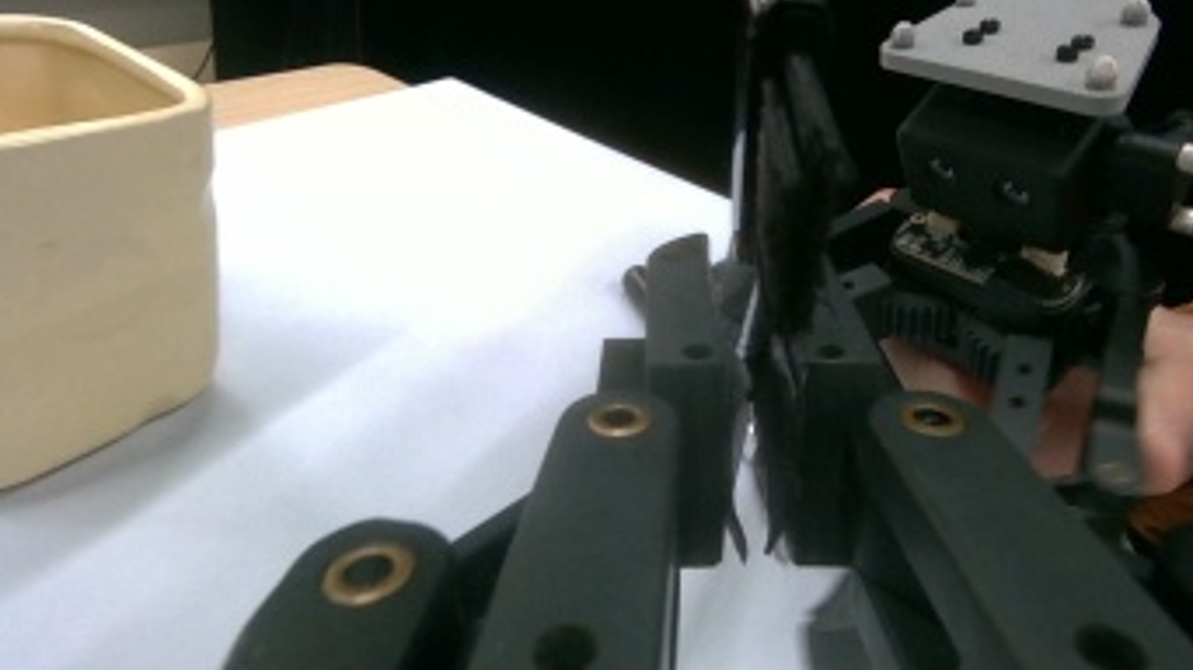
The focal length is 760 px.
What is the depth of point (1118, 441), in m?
0.15
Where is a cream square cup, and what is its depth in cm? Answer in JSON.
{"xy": [127, 252], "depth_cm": 20.4}
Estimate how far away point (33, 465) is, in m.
0.21
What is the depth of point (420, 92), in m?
0.55
